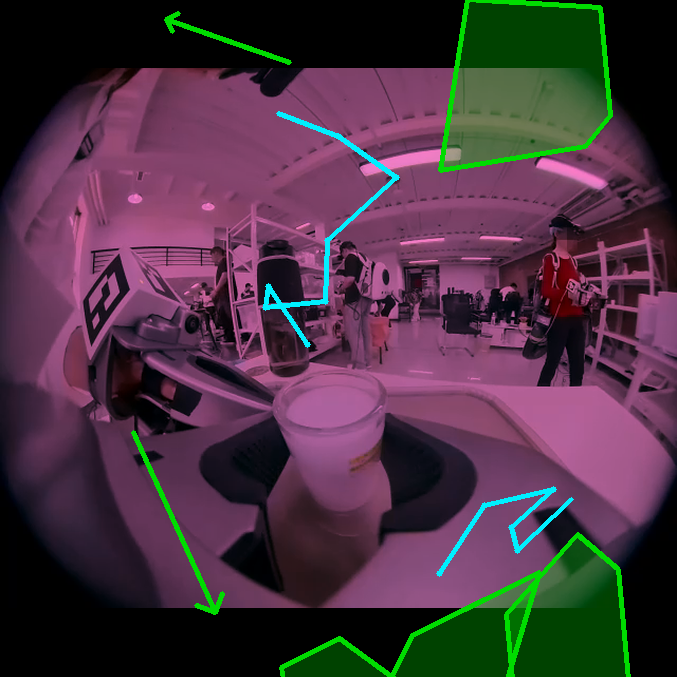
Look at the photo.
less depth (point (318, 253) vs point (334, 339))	point (318, 253)
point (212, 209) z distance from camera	5.24 m
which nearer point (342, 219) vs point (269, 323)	point (269, 323)
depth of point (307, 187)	2.18 m
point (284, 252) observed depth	0.26 m
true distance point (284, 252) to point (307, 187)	3.15 m
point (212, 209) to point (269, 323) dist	9.65 m
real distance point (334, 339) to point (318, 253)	1.62 m
